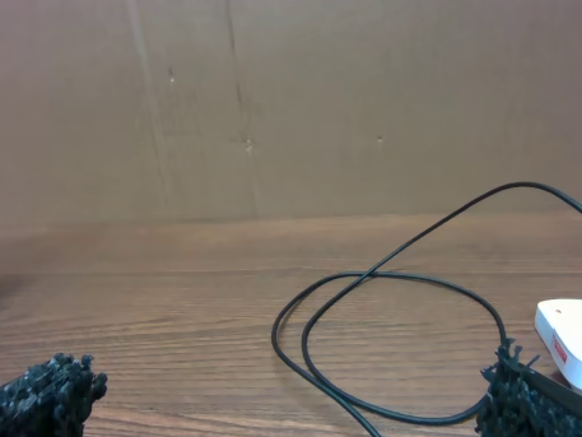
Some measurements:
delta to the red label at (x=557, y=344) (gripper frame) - 19.1 cm right, 12.9 cm down, 16.5 cm forward
